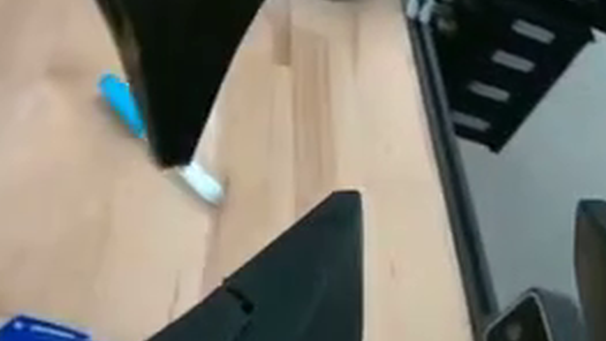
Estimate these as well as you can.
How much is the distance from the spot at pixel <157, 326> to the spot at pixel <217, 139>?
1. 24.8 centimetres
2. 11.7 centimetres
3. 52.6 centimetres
2
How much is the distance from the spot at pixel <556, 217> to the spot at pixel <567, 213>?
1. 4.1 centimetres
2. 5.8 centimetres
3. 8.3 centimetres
2
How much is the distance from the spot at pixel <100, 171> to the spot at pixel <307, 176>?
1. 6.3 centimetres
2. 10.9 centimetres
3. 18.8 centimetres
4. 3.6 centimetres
2
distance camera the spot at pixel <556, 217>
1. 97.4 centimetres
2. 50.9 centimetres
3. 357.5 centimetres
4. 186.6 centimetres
4
